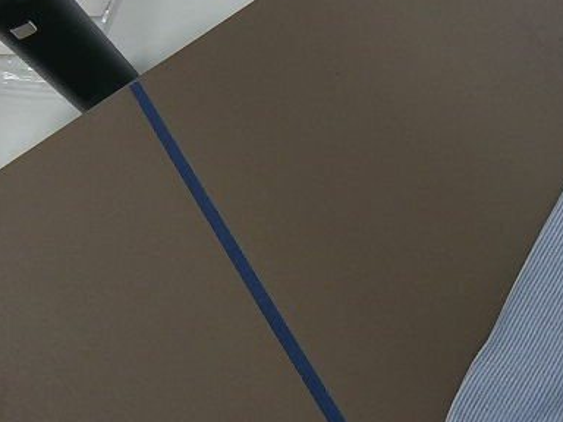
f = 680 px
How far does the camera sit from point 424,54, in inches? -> Looks like 20.7 inches.
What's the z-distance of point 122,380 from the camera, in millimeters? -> I'd estimate 497 millimeters.
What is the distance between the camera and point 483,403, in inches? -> Roughly 16.4 inches from the viewpoint.
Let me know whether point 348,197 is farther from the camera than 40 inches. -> no
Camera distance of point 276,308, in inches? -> Approximately 19.0 inches.
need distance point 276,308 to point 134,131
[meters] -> ~0.202 meters
